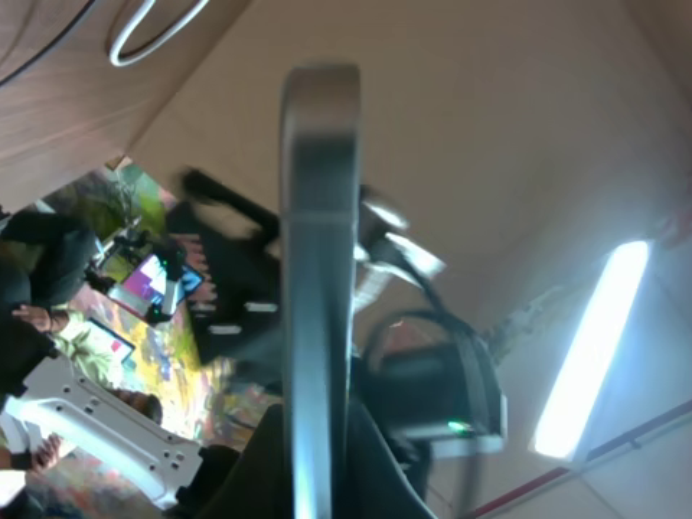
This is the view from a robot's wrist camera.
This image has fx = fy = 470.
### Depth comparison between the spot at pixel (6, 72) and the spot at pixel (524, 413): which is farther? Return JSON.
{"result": "spot at pixel (524, 413)"}

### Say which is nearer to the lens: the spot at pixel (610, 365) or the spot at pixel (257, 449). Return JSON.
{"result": "spot at pixel (257, 449)"}

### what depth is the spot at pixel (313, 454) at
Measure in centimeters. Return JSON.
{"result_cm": 6}

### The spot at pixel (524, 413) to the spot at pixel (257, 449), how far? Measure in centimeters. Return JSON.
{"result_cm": 315}

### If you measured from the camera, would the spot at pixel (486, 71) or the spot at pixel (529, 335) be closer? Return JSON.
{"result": "spot at pixel (486, 71)"}

